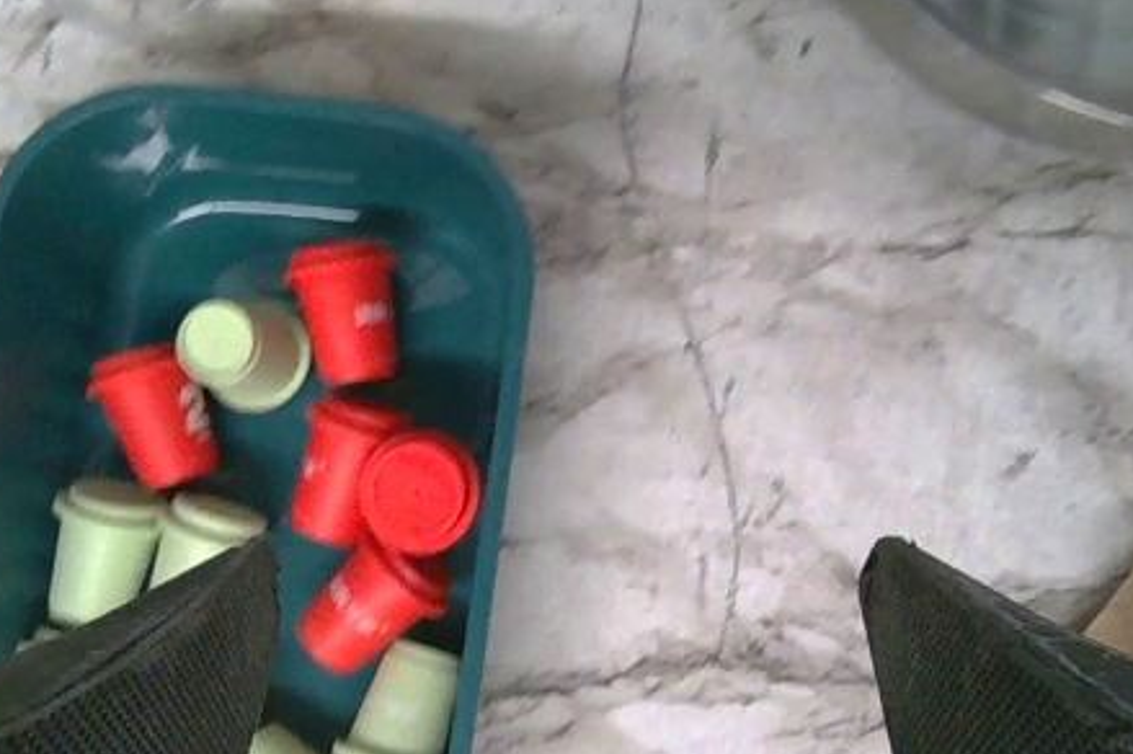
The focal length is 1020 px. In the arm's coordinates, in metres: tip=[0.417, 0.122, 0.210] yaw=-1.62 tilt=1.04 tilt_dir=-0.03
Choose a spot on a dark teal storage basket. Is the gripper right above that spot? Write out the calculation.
Dark teal storage basket: pixel (153, 200)
Where the gripper would land: (595, 598)
Gap right in the picture: about -0.150 m
Gap up in the picture: about 0.135 m
Picture right, in the arm's axes = (cos(yaw), sin(yaw)) = (cos(-1.62), sin(-1.62)) = (-0.049, -0.999)
Picture up, in the arm's axes = (-sin(yaw), cos(yaw)) = (0.999, -0.049)
Move = gap right * picture right + gap up * picture up = -0.150 * (-0.049, -0.999) + 0.135 * (0.999, -0.049) = (0.142, 0.143) m
Target = tip + move = (0.417, 0.122) + (0.142, 0.143) = (0.559, 0.265) m
Distance to move = sqrt(0.142^2 + 0.143^2) = 0.202 m
Lined up (within 0.02 m)? 0.202 >= 0.02, so no
